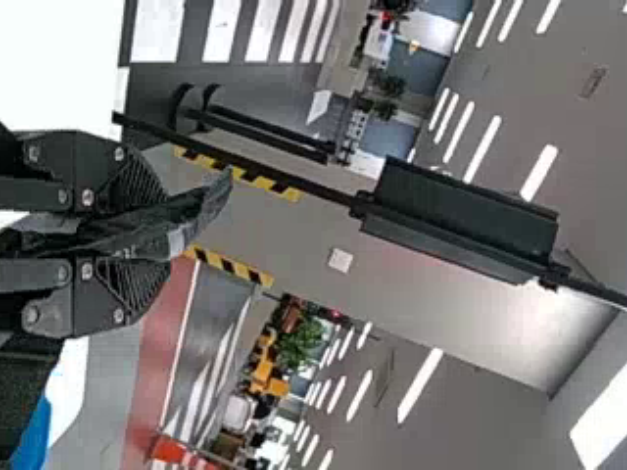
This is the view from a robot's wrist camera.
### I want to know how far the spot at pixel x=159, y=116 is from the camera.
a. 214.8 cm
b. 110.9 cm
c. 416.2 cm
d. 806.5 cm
a. 214.8 cm

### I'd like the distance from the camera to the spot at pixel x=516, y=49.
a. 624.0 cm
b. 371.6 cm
a. 624.0 cm

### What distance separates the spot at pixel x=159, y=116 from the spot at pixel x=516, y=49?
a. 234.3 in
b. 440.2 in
a. 234.3 in

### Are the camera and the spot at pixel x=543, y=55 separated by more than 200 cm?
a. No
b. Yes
b. Yes

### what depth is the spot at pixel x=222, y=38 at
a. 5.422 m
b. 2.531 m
b. 2.531 m

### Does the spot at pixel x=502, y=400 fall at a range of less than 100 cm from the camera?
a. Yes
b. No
b. No

